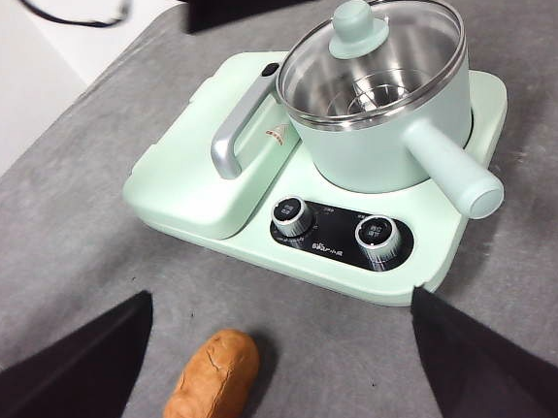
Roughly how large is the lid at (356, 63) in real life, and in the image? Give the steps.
Physical size: about 15.5 cm
Edges: (280, 69), (464, 56)
Apparent size = sqrt((464 - 280)^2 + (69 - 56)^2) = 184 px
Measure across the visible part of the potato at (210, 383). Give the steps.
Physical size: about 5.8 cm
Edges: (184, 370), (245, 401)
Apparent size = sqrt((245 - 184)^2 + (401 - 370)^2) = 68 px
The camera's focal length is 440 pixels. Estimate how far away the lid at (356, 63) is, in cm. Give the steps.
Distance = focal length * physical size / apparent size = 440 * 15.5 / 184 = 37.1 cm
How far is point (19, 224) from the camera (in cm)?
69.2
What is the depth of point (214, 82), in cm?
55.2
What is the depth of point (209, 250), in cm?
50.0
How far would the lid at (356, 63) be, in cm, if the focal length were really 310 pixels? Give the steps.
Distance = focal length * physical size / apparent size = 310 * 15.5 / 184 = 26.1 cm
